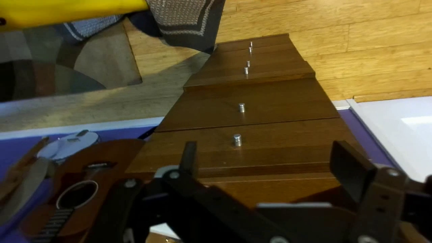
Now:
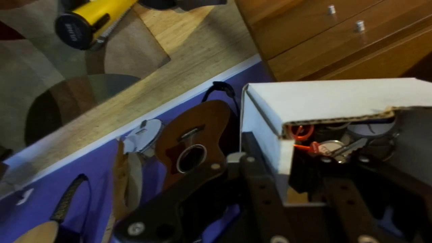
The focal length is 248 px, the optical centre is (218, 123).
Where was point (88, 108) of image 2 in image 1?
[45, 94]
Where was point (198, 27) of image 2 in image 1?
[178, 64]
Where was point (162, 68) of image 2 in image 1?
[131, 86]
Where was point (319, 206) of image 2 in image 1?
on the gripper
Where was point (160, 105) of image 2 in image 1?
[116, 121]
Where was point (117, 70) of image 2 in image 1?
[86, 71]
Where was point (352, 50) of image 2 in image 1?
[213, 165]
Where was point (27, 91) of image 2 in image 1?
out of view
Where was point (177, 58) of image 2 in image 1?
[148, 84]
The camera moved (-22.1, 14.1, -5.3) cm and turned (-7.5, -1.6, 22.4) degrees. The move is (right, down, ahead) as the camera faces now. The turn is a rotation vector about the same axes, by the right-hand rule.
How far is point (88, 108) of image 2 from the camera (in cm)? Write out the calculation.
Same point in image 1: (45, 94)
Lens distortion: small
With the camera's turn undone = (45, 94) rotated by (7.5, 1.6, -22.4) degrees = (50, 129)
Shift in x = 50 − 88 = -38 px
Pixels from centre = 50 − 218 = -168 px
Depth = (focal length × move right − pixels from centre × move ahead) ÷ shift = (248 × (-22.1) − (-168) × (-5.3)) ÷ (-38) = (-5480.8 − 890.4) ÷ (-38) = -6371.2 ÷ (-38) = 167.7 cm
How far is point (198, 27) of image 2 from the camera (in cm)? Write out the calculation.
Same point in image 1: (178, 64)
Lens distortion: small
With the camera's turn undone = (178, 64) rotated by (7.5, 1.6, -22.4) degrees = (157, 49)
Shift in x = 157 − 198 = -41 px
Pixels from centre = 157 − 218 = -61 px
Depth = (focal length × move right − pixels from centre × move ahead) ÷ shift = (248 × (-22.1) − (-61) × (-5.3)) ÷ (-41) = (-5480.8 − 323.3) ÷ (-41) = -5804.1 ÷ (-41) = 141.6 cm
